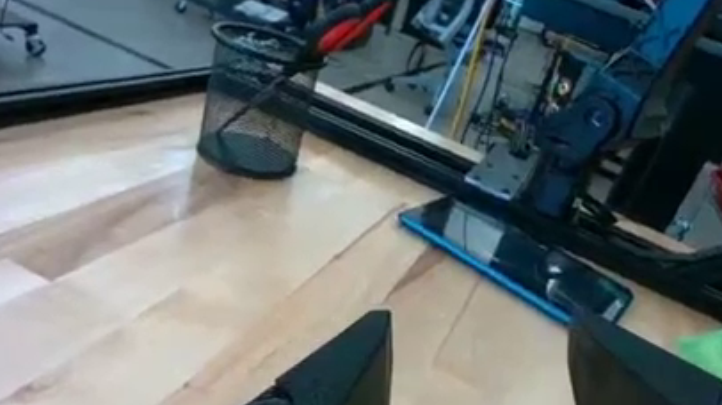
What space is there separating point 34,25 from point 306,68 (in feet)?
8.192

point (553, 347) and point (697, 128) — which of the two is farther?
point (697, 128)

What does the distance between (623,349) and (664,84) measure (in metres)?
0.448

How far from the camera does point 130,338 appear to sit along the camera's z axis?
0.283m

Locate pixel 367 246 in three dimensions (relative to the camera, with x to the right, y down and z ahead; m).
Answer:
(0.006, 0.033, 0.428)

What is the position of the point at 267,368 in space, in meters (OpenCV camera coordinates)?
(-0.046, 0.083, 0.289)

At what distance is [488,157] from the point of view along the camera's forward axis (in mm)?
623

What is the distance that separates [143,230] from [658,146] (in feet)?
2.700

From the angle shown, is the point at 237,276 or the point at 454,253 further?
the point at 454,253

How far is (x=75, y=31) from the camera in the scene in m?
2.890

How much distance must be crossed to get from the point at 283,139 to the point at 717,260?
392mm

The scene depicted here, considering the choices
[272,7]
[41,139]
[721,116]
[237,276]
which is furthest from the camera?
[272,7]

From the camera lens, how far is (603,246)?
20.03 inches

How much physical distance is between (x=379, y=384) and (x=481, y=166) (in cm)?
52.6

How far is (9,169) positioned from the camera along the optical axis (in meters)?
0.386

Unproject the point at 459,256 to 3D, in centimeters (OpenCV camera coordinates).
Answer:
(7.8, 4.2, 44.3)

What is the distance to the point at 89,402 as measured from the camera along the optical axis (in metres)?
0.244

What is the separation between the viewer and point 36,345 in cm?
26.4

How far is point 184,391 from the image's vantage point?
0.261 metres

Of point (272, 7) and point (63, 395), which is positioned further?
point (272, 7)

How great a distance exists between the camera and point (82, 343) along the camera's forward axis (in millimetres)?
271

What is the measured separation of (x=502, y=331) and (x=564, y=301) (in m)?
0.073

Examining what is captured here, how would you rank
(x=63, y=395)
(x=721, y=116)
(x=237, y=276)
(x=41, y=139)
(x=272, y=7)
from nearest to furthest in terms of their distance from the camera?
(x=63, y=395)
(x=237, y=276)
(x=41, y=139)
(x=721, y=116)
(x=272, y=7)
